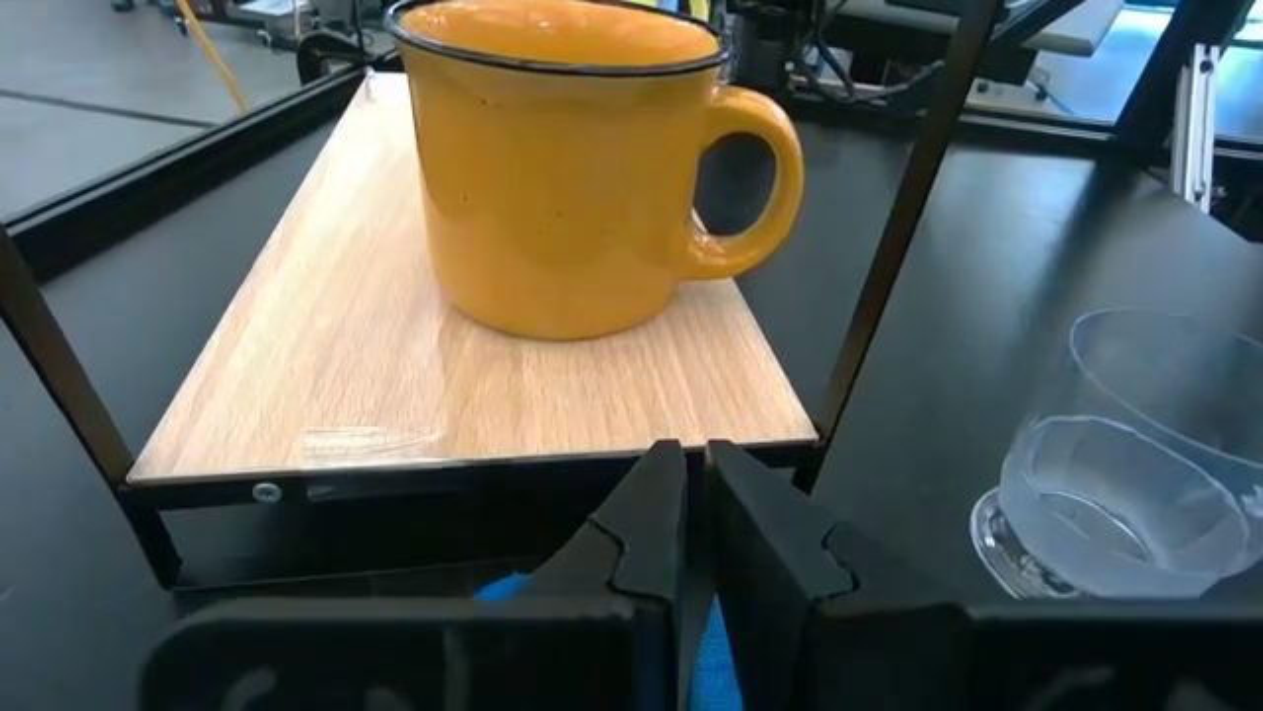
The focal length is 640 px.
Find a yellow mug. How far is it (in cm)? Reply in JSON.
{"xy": [573, 101], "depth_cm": 17.2}
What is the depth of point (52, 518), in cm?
20.6
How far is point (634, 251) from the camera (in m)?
0.215
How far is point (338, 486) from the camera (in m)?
0.177
